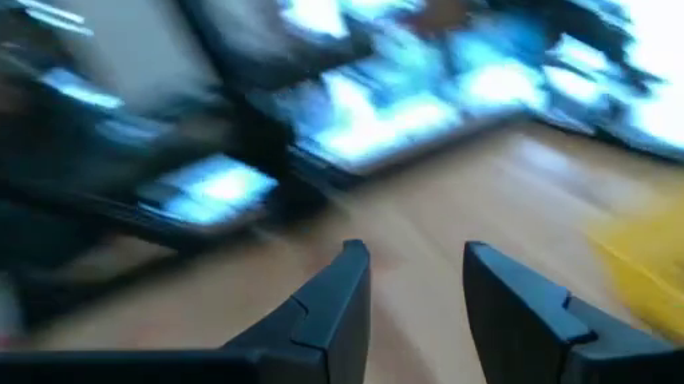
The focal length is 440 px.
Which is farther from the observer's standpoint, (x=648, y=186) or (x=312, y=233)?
(x=312, y=233)

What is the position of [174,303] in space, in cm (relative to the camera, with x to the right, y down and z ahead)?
(-19.5, 13.0, 53.0)

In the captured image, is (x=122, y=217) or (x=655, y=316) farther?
(x=122, y=217)

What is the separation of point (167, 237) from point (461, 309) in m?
0.40

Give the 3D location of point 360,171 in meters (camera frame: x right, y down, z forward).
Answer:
(0.029, -0.030, 0.645)

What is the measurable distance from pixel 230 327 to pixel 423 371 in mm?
218

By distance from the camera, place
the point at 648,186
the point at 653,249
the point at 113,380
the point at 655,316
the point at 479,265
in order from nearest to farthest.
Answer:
the point at 113,380 → the point at 479,265 → the point at 655,316 → the point at 653,249 → the point at 648,186

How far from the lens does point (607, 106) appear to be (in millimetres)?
533

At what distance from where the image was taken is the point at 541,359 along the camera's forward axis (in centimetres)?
6.4

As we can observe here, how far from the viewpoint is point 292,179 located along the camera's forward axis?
0.59 metres

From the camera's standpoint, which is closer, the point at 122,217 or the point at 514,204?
the point at 514,204

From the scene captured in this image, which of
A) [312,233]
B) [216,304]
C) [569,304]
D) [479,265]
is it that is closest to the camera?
[569,304]

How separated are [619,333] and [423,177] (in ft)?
1.80

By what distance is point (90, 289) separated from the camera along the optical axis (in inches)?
23.73

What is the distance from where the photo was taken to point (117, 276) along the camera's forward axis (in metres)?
0.61

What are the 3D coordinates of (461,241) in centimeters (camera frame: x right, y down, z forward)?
(12.4, 5.1, 44.0)

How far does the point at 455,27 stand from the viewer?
197.8 cm

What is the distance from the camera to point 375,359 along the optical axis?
343 mm

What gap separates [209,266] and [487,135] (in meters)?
0.44

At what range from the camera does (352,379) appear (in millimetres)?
78

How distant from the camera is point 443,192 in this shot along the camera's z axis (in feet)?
1.79

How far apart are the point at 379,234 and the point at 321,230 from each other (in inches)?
3.49

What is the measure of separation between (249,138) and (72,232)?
284mm
